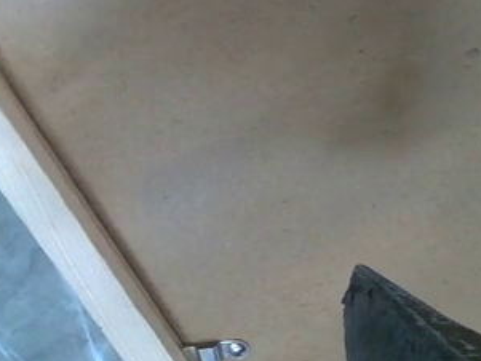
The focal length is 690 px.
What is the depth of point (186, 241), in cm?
20.1
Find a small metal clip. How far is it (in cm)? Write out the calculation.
Location: (219, 352)
Edge pixels: (188, 358), (250, 349)
Size in the image = sqrt((250 - 188)^2 + (358 - 349)^2) = 63 px
True size ≈ 2.0 cm
Depth = focal length * true size / size in the image = 690 * 2.0 / 63 = 21.9 cm
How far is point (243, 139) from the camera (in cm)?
18.3
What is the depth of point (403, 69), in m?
0.170
